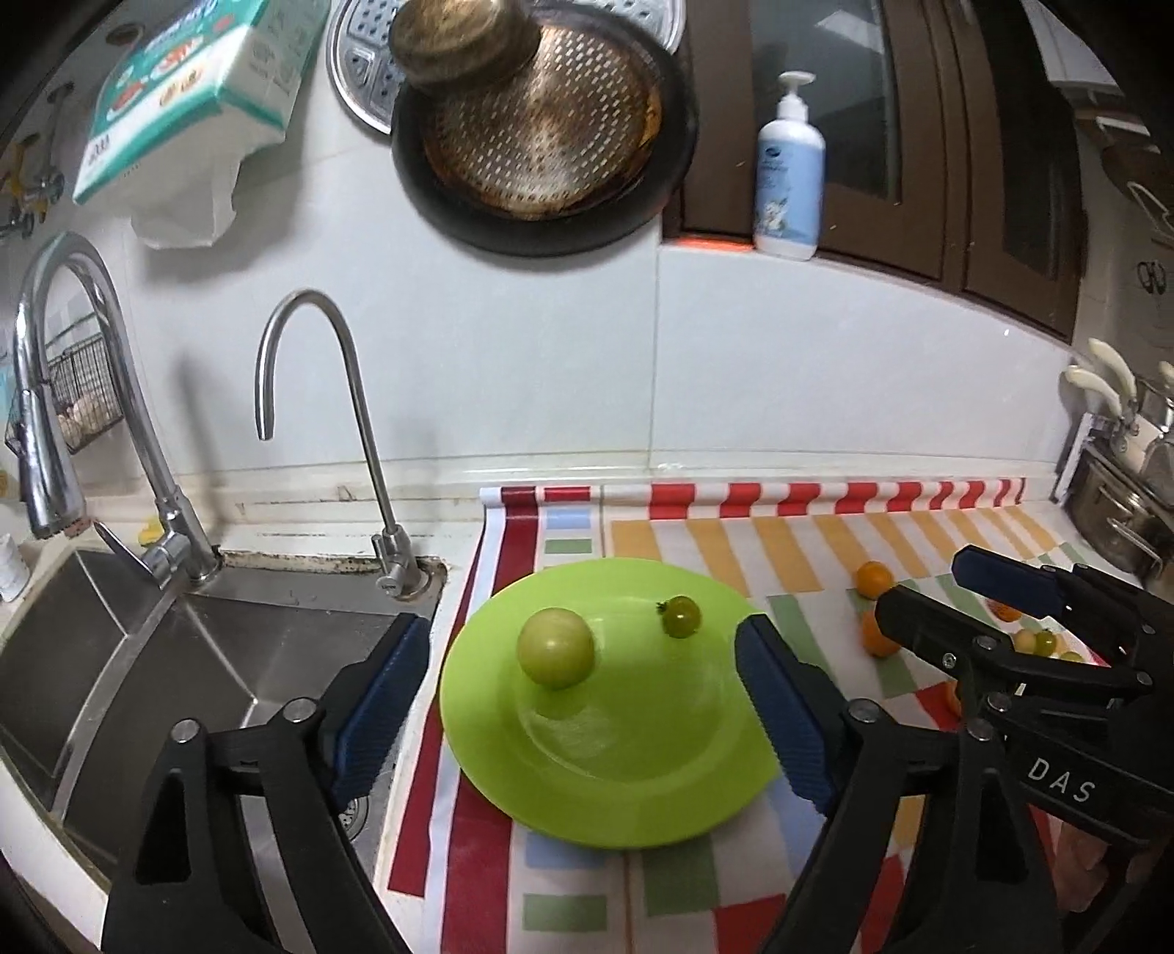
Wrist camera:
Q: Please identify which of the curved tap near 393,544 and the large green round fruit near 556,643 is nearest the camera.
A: The large green round fruit
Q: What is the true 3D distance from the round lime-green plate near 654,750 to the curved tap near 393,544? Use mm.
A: ~248 millimeters
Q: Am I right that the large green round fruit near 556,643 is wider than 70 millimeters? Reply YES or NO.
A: NO
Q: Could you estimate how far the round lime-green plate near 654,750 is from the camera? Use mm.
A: ~224 millimeters
